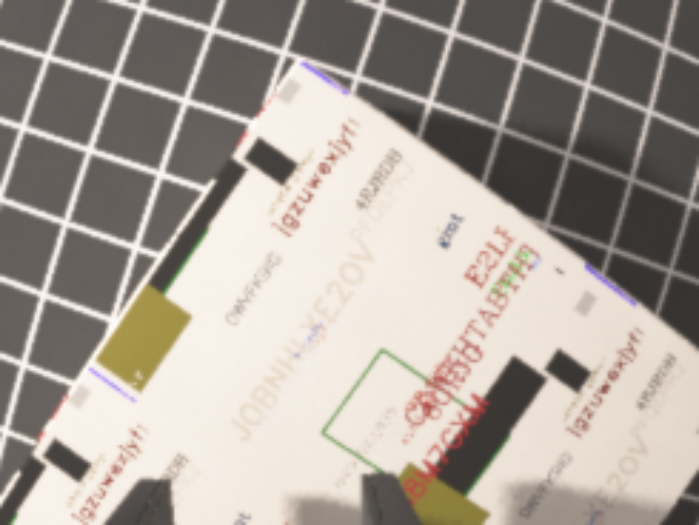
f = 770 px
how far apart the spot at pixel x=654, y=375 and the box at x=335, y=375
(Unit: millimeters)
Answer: 77 millimeters
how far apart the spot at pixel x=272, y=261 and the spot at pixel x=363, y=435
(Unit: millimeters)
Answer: 44 millimeters
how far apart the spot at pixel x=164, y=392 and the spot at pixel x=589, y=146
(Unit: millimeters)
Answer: 146 millimeters
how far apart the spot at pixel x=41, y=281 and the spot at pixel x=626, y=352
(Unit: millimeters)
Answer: 164 millimeters
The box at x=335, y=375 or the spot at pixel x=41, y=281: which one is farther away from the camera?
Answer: The spot at pixel x=41, y=281
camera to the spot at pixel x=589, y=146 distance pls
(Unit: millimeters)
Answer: 230 millimeters
